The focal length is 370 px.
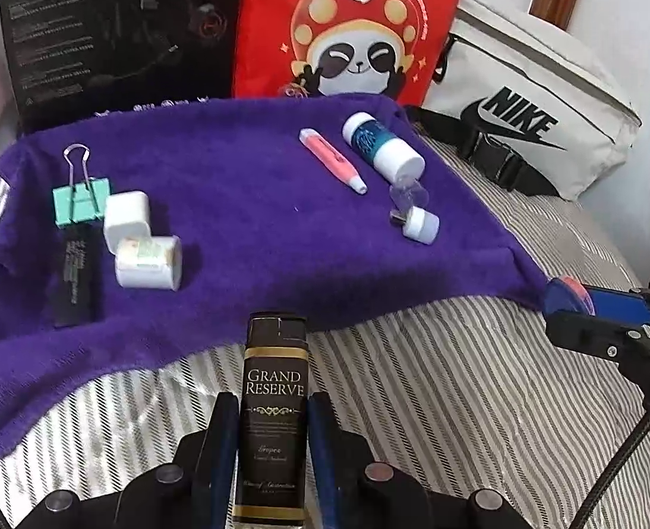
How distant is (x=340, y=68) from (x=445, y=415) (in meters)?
0.320

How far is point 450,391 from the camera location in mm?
196

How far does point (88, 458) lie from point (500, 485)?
21.8 centimetres

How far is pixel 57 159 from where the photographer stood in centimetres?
22.5

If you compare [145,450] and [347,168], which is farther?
[347,168]

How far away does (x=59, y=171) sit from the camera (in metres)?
0.222

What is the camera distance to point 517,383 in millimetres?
211

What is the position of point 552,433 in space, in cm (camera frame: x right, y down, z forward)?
(15.9, 10.5, 19.2)

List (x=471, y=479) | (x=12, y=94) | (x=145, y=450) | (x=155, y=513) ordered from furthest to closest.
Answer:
(x=12, y=94) → (x=471, y=479) → (x=145, y=450) → (x=155, y=513)

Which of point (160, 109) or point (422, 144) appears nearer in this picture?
point (160, 109)

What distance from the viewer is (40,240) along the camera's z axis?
6.99 inches

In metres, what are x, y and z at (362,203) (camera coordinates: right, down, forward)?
(0.030, -0.047, 0.279)

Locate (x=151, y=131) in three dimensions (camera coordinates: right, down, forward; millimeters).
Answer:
(-138, -114, 263)

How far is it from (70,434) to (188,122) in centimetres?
25.0

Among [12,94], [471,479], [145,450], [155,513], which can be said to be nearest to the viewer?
[155,513]

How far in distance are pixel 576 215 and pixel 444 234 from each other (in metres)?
0.297

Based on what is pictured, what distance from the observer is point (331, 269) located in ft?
0.746

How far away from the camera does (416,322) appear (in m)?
0.222

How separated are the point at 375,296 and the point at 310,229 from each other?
0.240 ft

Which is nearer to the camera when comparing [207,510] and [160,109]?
[207,510]

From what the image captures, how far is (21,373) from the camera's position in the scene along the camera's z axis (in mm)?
112

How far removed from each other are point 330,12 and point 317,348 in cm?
29.8

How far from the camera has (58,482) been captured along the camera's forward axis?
0.111 m
